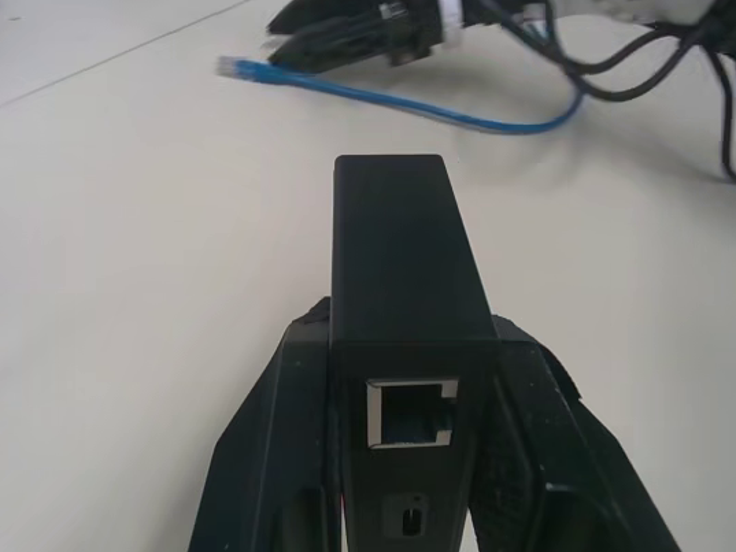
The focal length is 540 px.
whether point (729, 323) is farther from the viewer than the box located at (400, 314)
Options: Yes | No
Yes

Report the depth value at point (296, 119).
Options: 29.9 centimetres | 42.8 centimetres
29.9 centimetres

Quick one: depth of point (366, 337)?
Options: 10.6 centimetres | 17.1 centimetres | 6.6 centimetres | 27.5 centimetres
6.6 centimetres

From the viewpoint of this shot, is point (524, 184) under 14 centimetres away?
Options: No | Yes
No

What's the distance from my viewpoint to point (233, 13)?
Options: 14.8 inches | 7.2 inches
14.8 inches

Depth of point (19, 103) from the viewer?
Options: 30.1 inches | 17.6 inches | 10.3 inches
10.3 inches

